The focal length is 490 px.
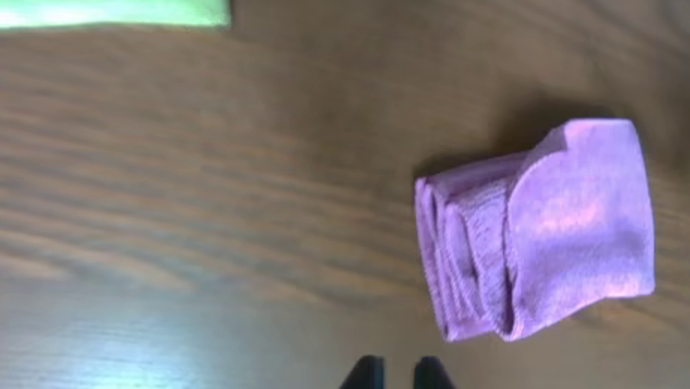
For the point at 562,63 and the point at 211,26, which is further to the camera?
the point at 562,63

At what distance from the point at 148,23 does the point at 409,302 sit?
217 millimetres

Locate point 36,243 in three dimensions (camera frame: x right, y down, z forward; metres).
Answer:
(-0.156, 0.025, 0.262)

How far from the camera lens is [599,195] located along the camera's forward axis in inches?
11.16

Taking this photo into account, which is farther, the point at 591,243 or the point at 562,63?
the point at 562,63

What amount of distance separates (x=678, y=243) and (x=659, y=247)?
1.9cm

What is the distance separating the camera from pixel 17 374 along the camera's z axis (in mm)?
257

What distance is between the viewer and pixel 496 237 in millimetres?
269

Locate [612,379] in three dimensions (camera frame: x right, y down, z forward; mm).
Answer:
(190, 132, 322)

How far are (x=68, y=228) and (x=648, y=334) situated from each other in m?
0.379

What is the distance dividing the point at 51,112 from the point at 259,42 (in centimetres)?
11.4

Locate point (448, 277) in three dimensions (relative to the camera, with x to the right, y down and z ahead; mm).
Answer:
(62, 50, 287)

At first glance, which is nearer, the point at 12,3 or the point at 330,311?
the point at 12,3

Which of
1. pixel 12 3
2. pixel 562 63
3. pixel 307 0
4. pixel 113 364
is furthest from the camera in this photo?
pixel 562 63

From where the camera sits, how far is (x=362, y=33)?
30.1cm

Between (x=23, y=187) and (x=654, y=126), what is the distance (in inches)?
15.85

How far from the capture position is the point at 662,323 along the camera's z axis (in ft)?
1.091

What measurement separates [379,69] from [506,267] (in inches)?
5.59

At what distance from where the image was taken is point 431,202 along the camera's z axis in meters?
0.289

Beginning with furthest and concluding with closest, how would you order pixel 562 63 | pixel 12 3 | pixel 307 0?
pixel 562 63 > pixel 307 0 > pixel 12 3

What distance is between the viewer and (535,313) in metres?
0.257

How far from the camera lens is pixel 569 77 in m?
0.328

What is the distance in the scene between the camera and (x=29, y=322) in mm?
260
